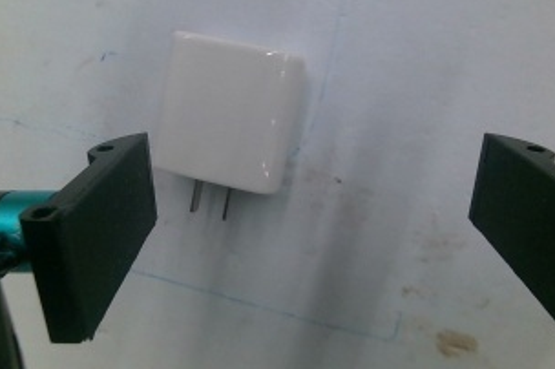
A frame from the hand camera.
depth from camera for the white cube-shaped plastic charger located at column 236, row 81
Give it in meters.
About 0.138 meters.
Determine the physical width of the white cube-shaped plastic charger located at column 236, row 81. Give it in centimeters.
About 4.8 centimeters.
